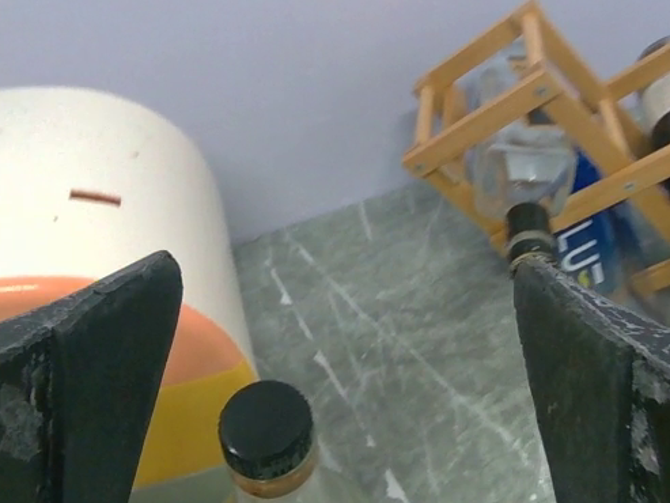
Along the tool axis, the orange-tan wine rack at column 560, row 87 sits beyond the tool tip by 225 millimetres.
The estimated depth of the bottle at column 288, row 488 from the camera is 178 millimetres.
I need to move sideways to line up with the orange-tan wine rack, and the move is 131 millimetres to the right.
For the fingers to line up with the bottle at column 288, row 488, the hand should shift 18 millimetres to the left.
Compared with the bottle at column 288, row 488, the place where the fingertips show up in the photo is higher.
